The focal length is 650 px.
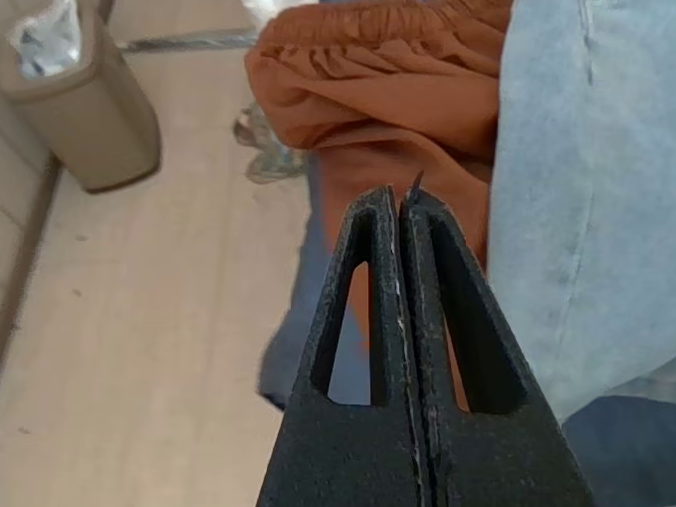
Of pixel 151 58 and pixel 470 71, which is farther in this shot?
pixel 151 58

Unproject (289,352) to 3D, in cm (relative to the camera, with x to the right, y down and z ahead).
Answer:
(-3.6, 7.4, 49.9)

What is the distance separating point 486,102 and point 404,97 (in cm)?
5.4

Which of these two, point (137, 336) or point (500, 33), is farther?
point (137, 336)

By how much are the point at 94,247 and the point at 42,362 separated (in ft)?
0.81

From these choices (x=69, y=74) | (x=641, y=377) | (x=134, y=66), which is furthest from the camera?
(x=134, y=66)

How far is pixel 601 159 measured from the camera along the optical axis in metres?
0.39

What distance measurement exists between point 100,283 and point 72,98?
369 mm

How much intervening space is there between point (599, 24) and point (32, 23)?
40.76 inches

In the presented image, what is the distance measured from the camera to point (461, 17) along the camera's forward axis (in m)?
0.49

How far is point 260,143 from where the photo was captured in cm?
133.0

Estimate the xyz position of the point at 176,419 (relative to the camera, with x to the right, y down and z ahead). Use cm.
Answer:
(-27.6, 28.5, 113.4)

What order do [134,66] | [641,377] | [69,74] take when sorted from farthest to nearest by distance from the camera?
1. [134,66]
2. [69,74]
3. [641,377]

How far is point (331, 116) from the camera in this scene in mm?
478

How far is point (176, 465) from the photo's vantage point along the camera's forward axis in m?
1.09

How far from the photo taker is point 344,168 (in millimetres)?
489

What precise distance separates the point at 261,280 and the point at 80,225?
0.45 meters

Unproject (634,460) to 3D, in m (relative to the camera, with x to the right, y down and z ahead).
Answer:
(0.205, 0.142, 0.451)

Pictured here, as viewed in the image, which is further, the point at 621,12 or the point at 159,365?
the point at 159,365

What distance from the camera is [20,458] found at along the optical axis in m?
1.17

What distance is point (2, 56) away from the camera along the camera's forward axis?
45.99 inches

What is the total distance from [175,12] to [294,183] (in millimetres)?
649

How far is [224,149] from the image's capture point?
1389mm
